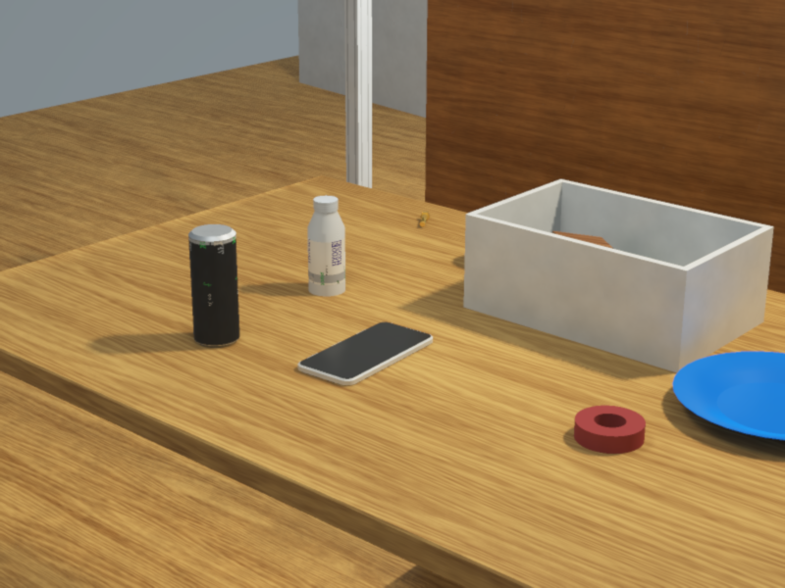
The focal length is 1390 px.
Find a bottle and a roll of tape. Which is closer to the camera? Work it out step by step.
Bottle: at (326, 249), depth: about 172.3 cm
Roll of tape: at (609, 429), depth: about 135.6 cm
Depths: 135.6 < 172.3
Closer to the camera: roll of tape
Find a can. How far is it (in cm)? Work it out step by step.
Location: (214, 285)
Edge pixels: (211, 224), (216, 347)
Size in pixels = sqrt((216 - 211)^2 + (347 - 224)^2) = 123 px
Real size: about 14.0 cm
Distance = focal length * real size / size in pixels = 1390 * 14.0 / 123 = 158.2 cm
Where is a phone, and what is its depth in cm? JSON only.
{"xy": [365, 354], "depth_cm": 155.4}
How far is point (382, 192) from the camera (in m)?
2.166
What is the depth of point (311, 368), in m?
1.517
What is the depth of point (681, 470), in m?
1.318
